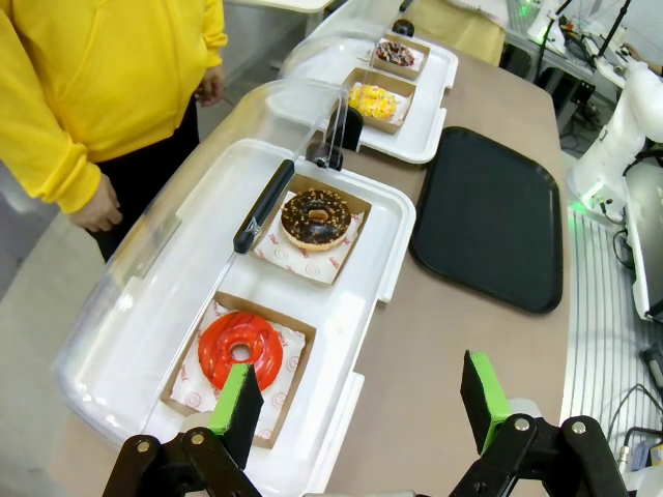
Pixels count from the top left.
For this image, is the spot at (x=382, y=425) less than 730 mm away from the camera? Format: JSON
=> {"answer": true}
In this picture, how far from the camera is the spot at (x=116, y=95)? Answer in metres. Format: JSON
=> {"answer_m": 0.440}
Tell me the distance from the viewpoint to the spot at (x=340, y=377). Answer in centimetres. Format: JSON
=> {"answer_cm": 41.3}
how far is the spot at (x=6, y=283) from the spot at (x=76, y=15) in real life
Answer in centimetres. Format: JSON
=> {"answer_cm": 143.6}
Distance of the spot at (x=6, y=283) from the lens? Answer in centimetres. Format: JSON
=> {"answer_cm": 117.0}
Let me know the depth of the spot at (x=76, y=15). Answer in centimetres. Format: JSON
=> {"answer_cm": 31.6}
